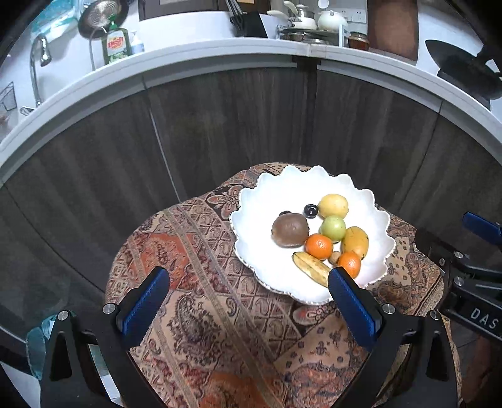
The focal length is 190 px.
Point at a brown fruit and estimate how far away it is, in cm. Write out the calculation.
Location: (289, 229)
Opposite edges: (271, 229), (309, 229)
Span in pixels = 309 − 271 = 38 px
Real span ≈ 6.4 cm
Distance = focal length × real span ÷ span in pixels = 190 × 6.4 ÷ 38 = 32.0 cm
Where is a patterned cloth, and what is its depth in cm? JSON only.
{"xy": [200, 282], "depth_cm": 29.6}
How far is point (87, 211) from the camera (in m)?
0.33
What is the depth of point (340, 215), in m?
0.33
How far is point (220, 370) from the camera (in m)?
0.20
